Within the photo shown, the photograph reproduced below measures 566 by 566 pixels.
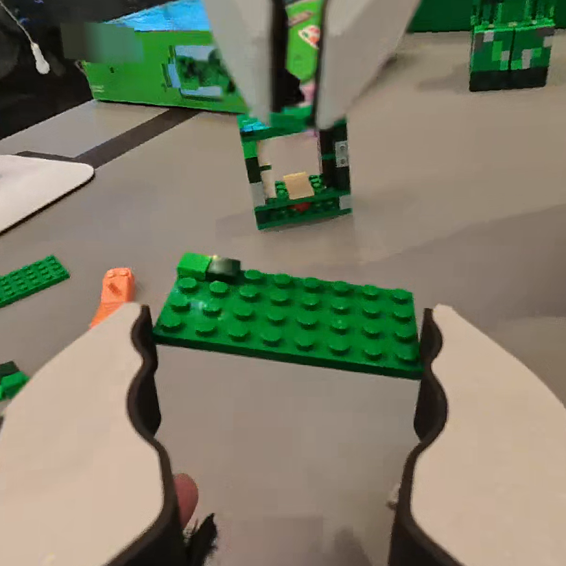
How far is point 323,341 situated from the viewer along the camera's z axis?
12.6 cm

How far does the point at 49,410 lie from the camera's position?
0.089 metres

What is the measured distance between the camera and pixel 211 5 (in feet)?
0.416

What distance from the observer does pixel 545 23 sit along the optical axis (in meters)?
0.485

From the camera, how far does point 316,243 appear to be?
333 millimetres

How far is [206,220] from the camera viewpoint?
0.379 m

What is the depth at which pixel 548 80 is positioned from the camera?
520 millimetres
